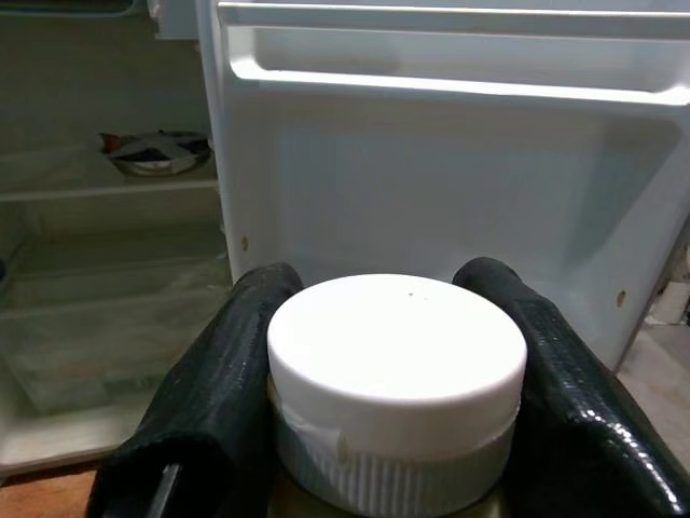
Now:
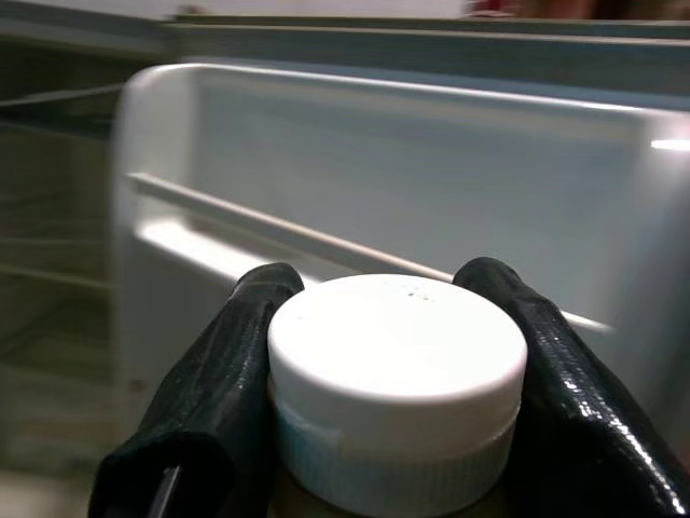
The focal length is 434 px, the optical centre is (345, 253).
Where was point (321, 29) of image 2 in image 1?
out of view
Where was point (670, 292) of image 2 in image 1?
out of view
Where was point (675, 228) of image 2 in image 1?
out of view
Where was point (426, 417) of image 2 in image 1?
on the gripper
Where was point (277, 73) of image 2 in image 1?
out of view
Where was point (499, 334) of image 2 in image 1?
on the gripper
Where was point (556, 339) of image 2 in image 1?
on the gripper
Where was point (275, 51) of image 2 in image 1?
out of view
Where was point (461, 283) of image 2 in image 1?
on the gripper
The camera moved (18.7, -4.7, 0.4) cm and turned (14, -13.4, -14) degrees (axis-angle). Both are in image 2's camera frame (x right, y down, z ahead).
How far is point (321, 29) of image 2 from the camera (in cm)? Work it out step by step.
In image 1: out of view, so can't triangulate
Estimated depth ≈ 31.9 cm
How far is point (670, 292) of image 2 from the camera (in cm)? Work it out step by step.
In image 1: out of view, so can't triangulate
Estimated depth ≈ 18.1 cm
